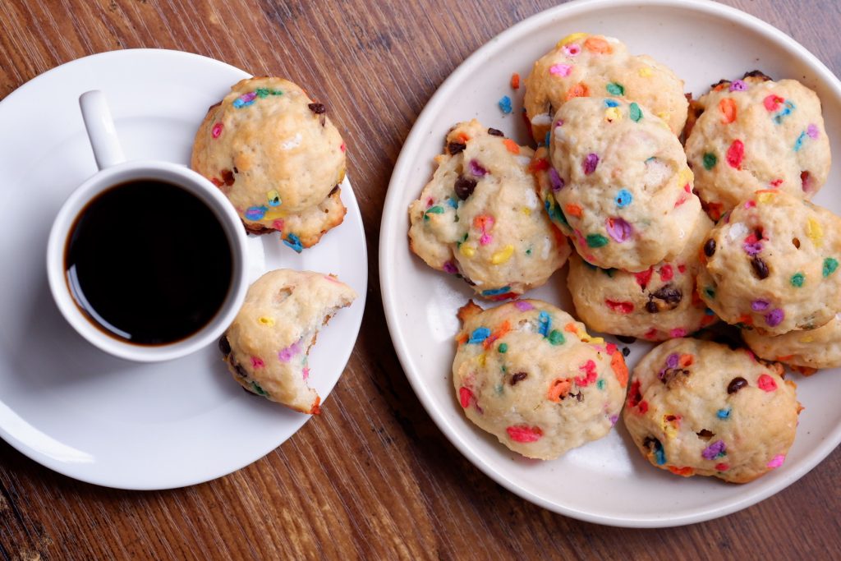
The distance between the lens and the white coffee cup at pixel 119,177 is 38.6 cm.
A string stretched from the black coffee at pixel 148,261 to the white coffee cup at pixel 119,177 would measure 3.9 cm.
The photo places the black coffee at a depth of 41.2 cm.
From the look of it, the espresso cup at pixel 163,237 is 41.1 cm from the camera.
The actual distance between the spot at 204,150 and the cup handle at pixel 100,130 is close to 5.0 cm.
